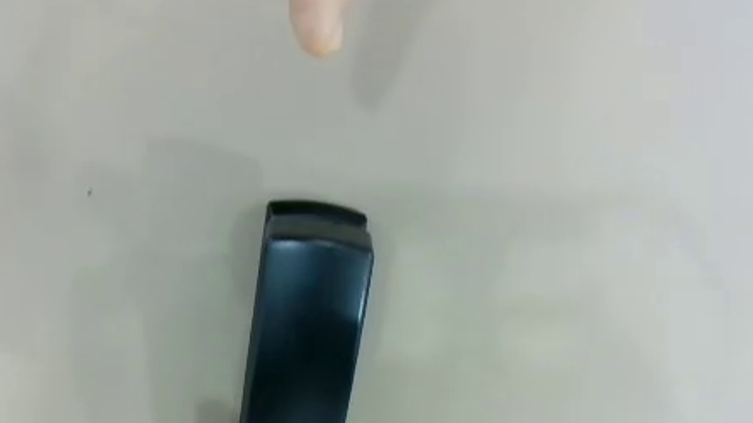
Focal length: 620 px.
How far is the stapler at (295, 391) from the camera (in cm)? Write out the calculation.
Physical size ~ 2.8 cm
Edges: (245, 385), (349, 398)
Size in the image = sqrt((349 - 245)**2 + (398 - 385)**2) = 105 px
Depth = focal length * physical size / size in the image = 620 * 2.8 / 105 = 16.5 cm
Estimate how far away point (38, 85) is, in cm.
19.4
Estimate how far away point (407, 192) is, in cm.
20.1
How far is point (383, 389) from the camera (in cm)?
21.0
